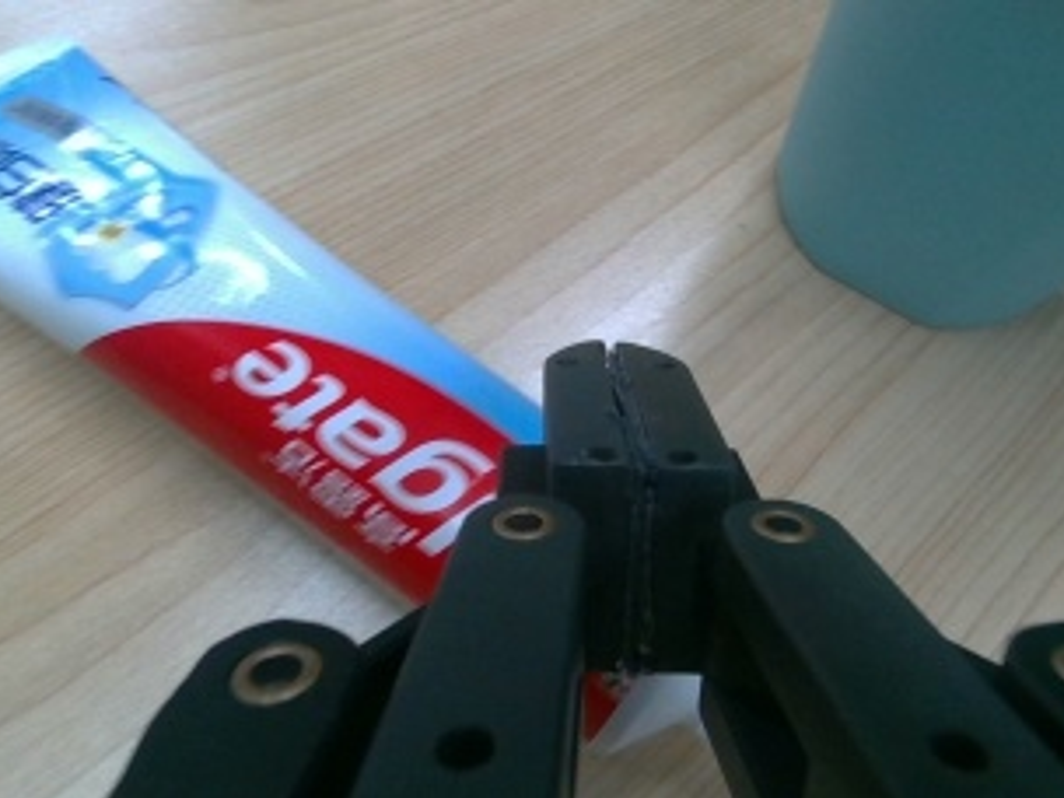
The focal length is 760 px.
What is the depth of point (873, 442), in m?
0.16
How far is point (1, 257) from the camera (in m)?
0.13
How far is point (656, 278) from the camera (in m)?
0.17
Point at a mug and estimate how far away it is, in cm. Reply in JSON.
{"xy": [1041, 141], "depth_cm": 12.1}
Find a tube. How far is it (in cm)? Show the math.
Location: (166, 264)
Edges: (121, 379), (250, 195)
Apparent span = sqrt((250 - 121)^2 + (379 - 195)^2) = 225 px
Real span: about 4.1 cm
Depth = focal length * real span / apparent span = 760 * 4.1 / 225 = 13.8 cm
